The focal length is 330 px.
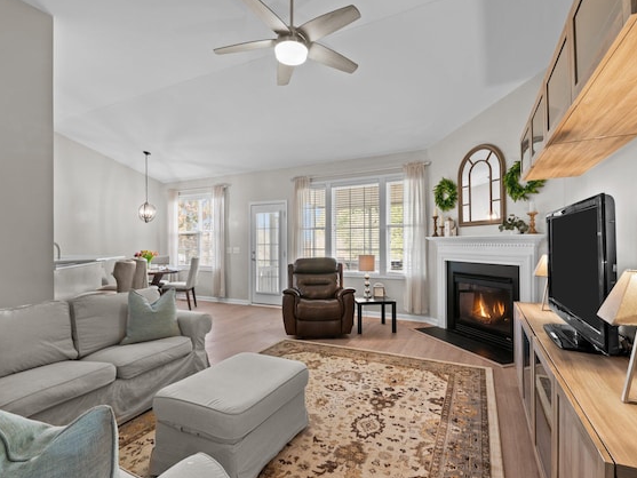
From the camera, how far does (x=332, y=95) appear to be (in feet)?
13.2

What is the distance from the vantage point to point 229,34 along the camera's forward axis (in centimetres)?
310

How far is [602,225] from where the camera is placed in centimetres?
149

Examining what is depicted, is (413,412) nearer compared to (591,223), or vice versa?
(591,223)

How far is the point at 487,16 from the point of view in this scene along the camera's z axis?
2.70 m

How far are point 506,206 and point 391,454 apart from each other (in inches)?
120

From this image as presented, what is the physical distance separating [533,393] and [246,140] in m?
4.85

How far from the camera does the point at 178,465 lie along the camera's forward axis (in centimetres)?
98

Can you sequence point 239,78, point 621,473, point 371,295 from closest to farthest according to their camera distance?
point 621,473 < point 239,78 < point 371,295

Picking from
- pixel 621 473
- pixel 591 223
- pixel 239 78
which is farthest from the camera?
pixel 239 78

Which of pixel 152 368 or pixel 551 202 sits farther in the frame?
pixel 551 202

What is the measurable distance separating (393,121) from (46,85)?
371 cm

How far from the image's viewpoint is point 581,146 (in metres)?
2.05

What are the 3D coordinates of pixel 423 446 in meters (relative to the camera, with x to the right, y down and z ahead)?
(0.63, 1.25, 2.02)

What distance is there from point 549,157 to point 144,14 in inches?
131

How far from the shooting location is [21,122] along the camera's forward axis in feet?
8.84

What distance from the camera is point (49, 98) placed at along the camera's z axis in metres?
2.92

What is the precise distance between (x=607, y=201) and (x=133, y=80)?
177 inches

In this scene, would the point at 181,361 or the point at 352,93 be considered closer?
the point at 181,361

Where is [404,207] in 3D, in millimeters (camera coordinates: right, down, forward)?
(1327, -486, 5206)

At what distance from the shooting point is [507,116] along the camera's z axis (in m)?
3.78

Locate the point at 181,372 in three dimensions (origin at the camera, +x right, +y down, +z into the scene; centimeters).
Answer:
(-113, 110, 275)

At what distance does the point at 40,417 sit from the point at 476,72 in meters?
4.39
